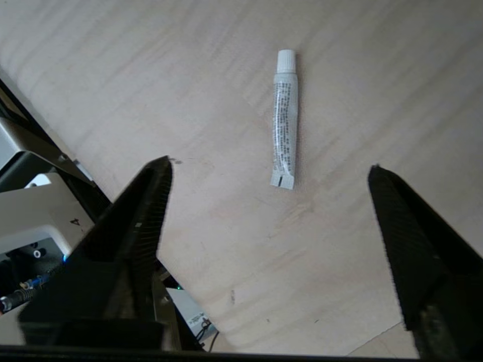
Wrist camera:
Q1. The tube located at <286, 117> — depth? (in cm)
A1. The depth is 17.6 cm.

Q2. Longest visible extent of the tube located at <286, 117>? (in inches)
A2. Estimated 2.9 in.

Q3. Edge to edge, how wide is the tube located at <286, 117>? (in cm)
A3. About 1.4 cm across.

